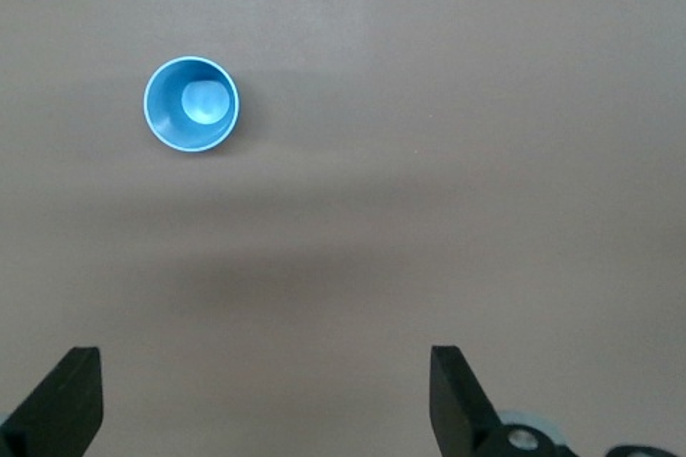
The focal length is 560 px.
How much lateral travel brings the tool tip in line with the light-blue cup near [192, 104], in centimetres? Roughly 10.0 cm left.
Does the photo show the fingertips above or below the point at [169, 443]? The fingertips appear above the point at [169, 443] in the photo.
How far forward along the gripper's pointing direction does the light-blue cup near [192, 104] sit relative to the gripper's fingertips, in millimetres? Roughly 398 mm ahead of the tips.
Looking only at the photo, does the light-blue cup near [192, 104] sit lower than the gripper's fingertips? No.
